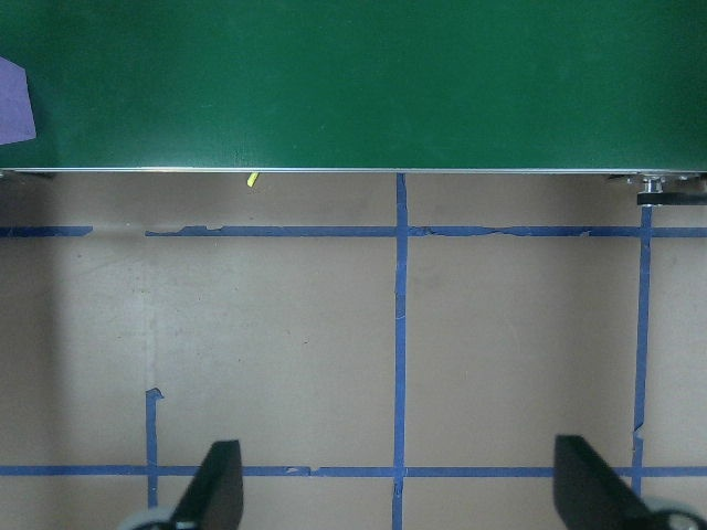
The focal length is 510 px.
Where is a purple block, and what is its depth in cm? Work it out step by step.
Pixel: (16, 109)
Edges: (18, 66), (18, 140)
Size in the image = 140 - 66 = 74 px
Physical size ≈ 6.1 cm
Distance from the camera = focal length × physical size / size in the image = 510 × 6.1 / 74 = 42.0 cm
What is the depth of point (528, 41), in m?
0.419
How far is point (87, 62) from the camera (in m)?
0.418
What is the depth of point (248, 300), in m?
0.502
